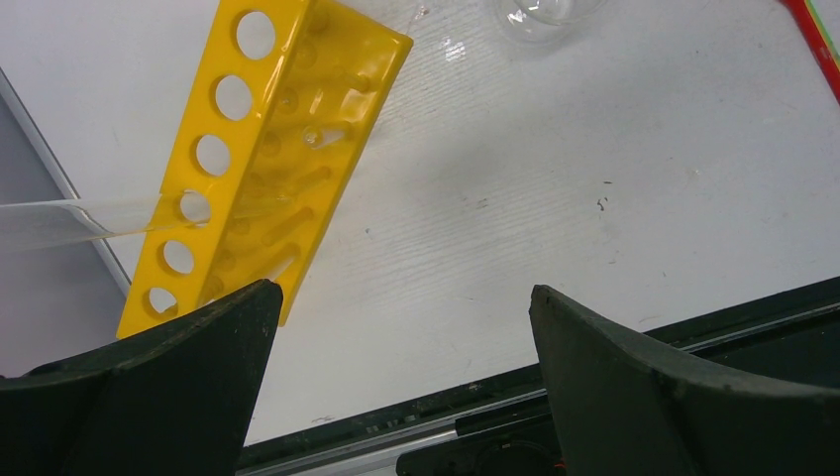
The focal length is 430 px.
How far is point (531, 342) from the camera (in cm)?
33.8
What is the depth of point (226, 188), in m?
0.224
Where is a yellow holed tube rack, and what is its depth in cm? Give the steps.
Location: (319, 83)
Endpoints: (173, 151), (336, 205)
Span in pixels = √((336 - 173)² + (205 - 151)²) = 172 px
True span ≈ 11.1 cm
Depth = focal length × true span / span in pixels = 430 × 11.1 / 172 = 27.8 cm
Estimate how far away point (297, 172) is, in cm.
29.4
